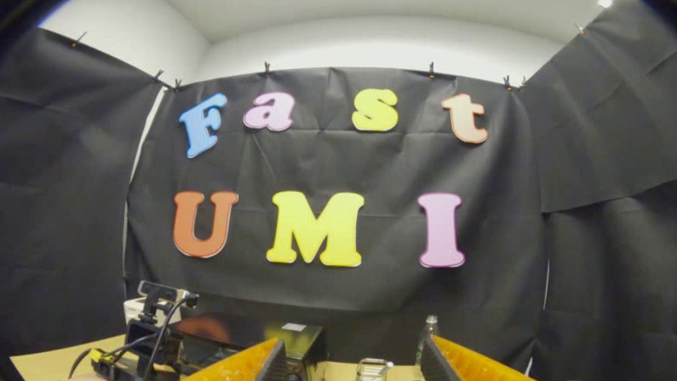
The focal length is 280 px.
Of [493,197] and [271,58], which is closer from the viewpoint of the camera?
[493,197]

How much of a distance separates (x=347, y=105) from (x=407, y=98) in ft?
0.93

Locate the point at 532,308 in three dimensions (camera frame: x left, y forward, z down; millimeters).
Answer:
(-720, 729, 456)

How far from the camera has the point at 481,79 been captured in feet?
4.08

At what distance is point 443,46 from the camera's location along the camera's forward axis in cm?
176.1

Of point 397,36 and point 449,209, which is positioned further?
point 397,36

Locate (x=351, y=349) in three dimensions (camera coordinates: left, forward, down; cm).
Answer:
(-4.0, 80.7, 62.3)

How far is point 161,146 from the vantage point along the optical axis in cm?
121.7

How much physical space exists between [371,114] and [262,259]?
828 millimetres

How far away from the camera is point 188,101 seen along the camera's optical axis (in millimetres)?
1315

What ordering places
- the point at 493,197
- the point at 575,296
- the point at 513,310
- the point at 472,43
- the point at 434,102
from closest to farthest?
the point at 575,296
the point at 513,310
the point at 493,197
the point at 434,102
the point at 472,43

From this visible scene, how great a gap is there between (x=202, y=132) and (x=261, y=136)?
0.34 meters

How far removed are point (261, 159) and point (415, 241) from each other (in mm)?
731

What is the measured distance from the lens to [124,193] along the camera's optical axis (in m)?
1.05

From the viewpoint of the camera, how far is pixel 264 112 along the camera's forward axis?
1216 mm

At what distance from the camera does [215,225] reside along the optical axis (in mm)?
1029

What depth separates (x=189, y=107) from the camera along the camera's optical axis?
129.3 cm

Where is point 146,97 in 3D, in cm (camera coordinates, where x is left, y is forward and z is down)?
(108.3, 118.5, -66.1)

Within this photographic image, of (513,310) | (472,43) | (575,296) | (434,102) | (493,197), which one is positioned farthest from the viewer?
(472,43)

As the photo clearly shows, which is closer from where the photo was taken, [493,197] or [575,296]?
[575,296]

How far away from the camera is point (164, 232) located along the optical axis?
3.394 ft

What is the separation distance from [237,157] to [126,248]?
0.76 m

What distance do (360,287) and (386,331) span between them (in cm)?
20.2
